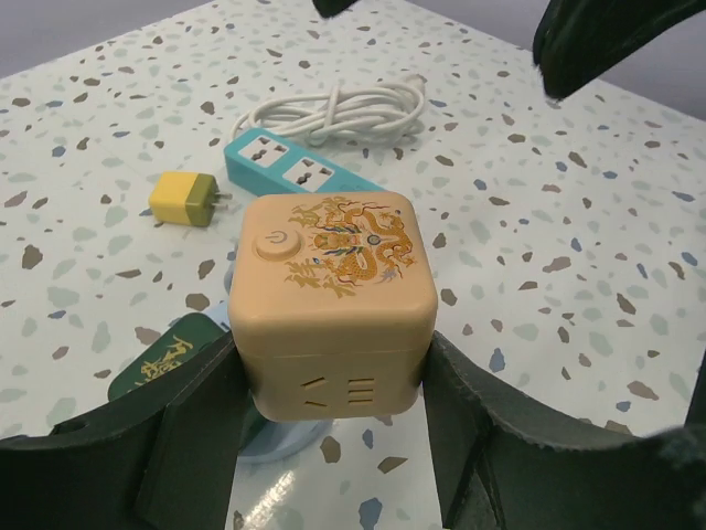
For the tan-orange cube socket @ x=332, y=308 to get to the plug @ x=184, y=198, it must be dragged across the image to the left.
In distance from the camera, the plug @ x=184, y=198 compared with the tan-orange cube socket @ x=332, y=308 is farther.
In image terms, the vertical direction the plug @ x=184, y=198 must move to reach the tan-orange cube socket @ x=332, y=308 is down.
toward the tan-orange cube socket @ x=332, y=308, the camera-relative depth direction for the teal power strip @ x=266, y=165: closer
